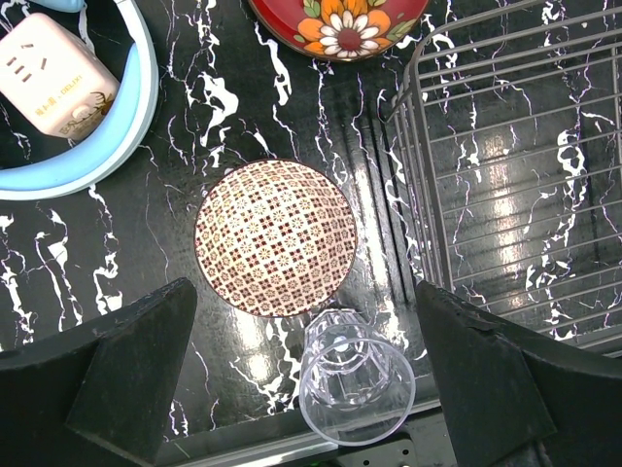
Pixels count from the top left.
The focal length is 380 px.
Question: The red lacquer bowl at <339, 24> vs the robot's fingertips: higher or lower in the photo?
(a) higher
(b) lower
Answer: (a)

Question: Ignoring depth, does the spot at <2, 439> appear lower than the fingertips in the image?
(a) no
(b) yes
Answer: (b)

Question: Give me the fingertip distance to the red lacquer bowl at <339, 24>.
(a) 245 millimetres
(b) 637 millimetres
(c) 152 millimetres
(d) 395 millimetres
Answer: (a)

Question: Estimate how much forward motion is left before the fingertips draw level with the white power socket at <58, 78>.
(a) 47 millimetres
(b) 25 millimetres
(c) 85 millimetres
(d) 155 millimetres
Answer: (d)

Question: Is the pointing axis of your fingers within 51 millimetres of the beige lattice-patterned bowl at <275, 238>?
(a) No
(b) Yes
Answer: (a)

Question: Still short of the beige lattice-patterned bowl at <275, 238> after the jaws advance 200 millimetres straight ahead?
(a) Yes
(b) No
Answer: (b)

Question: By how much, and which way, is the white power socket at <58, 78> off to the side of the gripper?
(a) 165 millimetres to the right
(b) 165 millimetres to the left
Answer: (b)

